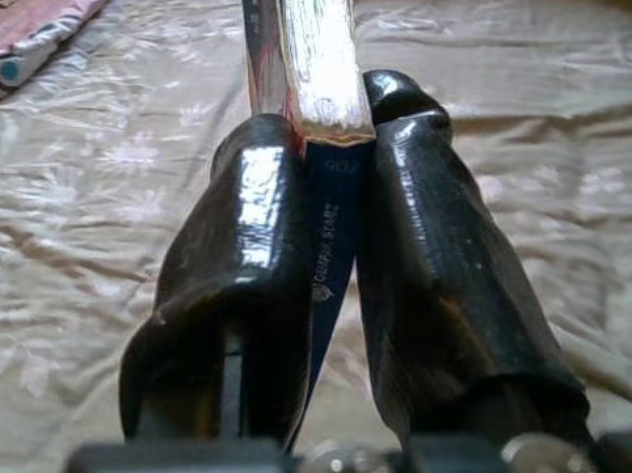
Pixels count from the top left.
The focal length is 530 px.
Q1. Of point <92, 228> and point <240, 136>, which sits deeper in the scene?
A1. Point <92, 228> is more distant.

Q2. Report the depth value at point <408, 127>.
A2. It's roughly 0.076 meters from the lens.

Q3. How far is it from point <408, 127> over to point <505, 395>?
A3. About 0.039 meters, straight-line.

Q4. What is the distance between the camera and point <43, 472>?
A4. The depth is 0.367 meters.

